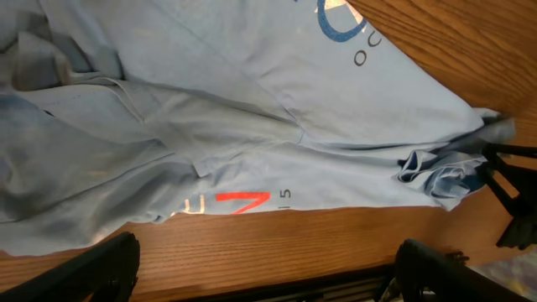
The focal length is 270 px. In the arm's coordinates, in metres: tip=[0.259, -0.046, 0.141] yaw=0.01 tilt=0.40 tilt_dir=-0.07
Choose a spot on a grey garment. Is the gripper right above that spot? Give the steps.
Grey garment: pixel (245, 126)
Going straight down, the gripper lands at: (199, 118)
Gap right in the picture ≈ 0.037 m
Gap up in the picture ≈ -0.012 m
Picture right, in the arm's axes = (cos(yaw), sin(yaw)) = (cos(0.01), sin(0.01)) = (1.000, 0.010)
Picture up, in the arm's axes = (-sin(yaw), cos(yaw)) = (-0.010, 1.000)
Move = gap right × picture right + gap up × picture up = 0.037 × (1.000, 0.010) + (-0.012) × (-0.010, 1.000) = (0.037, -0.012) m
Target = tip + move = (0.259, -0.046) + (0.037, -0.012) = (0.296, -0.058) m
Length of the move = √(0.037² + (-0.012)²) = 0.039 m
Lined up (within 0.02 m)? 0.039 ≥ 0.02, so no
